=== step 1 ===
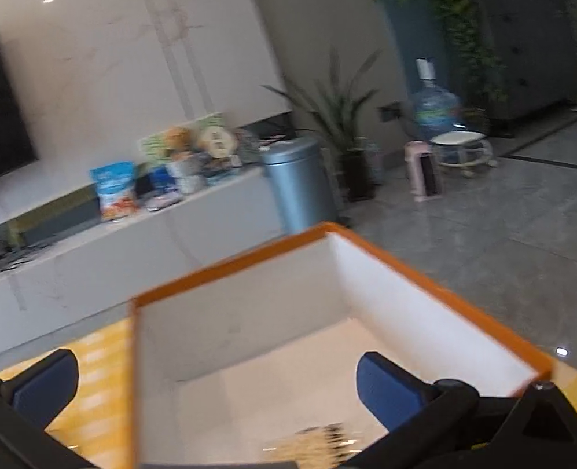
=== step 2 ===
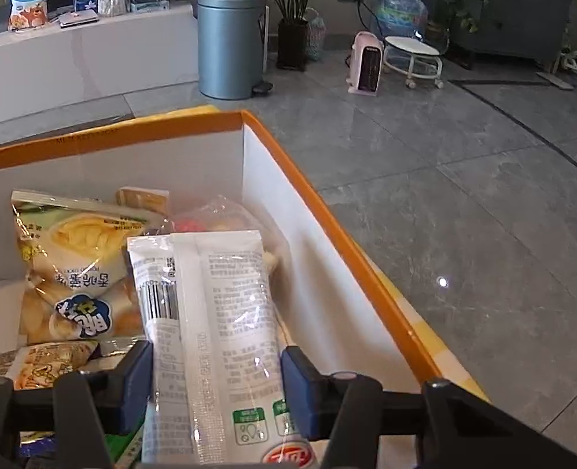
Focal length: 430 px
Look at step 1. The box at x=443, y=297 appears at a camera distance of 0.9 ft.
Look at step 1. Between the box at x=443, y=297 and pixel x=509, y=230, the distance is 4.1 ft.
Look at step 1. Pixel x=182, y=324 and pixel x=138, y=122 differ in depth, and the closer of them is pixel x=182, y=324.
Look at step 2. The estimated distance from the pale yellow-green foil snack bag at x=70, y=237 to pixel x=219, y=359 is 0.5 ft.
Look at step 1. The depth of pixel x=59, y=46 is 5.1 ft.
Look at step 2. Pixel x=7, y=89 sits 4.0 ft from the camera.
